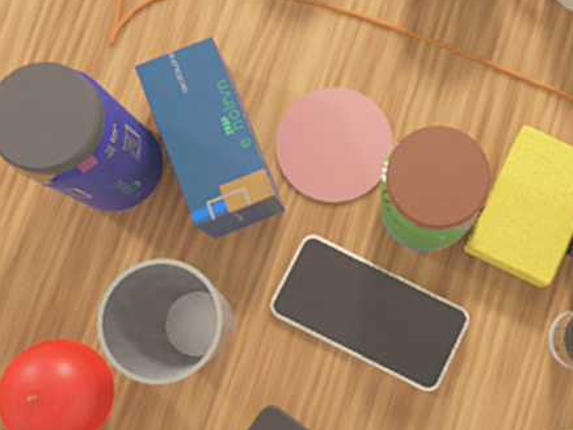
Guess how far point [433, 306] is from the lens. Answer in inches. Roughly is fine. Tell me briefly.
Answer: Approximately 24 inches.
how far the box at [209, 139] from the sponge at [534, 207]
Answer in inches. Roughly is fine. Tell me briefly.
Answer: Just about 10 inches.
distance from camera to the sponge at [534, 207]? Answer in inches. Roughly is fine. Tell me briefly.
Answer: Maybe 23 inches.
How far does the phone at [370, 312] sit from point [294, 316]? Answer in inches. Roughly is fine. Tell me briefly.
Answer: Roughly 2 inches in a straight line.
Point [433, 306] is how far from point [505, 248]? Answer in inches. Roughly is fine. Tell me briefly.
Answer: Approximately 3 inches.
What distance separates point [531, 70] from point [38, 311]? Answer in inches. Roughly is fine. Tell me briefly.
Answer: Straight line: 18 inches.
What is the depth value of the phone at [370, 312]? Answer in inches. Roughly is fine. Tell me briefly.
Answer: 24 inches, roughly.
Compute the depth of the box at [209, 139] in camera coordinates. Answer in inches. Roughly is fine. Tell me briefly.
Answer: 23 inches from the camera.
